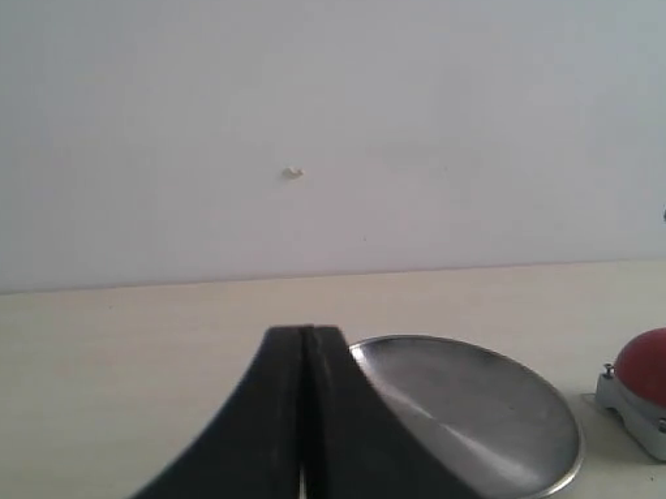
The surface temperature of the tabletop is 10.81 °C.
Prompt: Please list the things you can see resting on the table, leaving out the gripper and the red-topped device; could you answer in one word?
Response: Dish

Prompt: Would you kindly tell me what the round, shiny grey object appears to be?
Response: It appears to be a shallow metal dish or pan.

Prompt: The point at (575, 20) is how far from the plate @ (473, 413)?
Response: about 42.7 cm

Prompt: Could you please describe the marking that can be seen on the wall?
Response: There is a small, pale beige patch on the otherwise plain wall.

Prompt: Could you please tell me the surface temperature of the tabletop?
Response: The surface temperature of the tabletop is 10.81 °C.

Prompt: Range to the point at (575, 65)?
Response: about 70.0 cm

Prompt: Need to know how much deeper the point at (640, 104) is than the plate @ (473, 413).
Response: about 23.2 cm

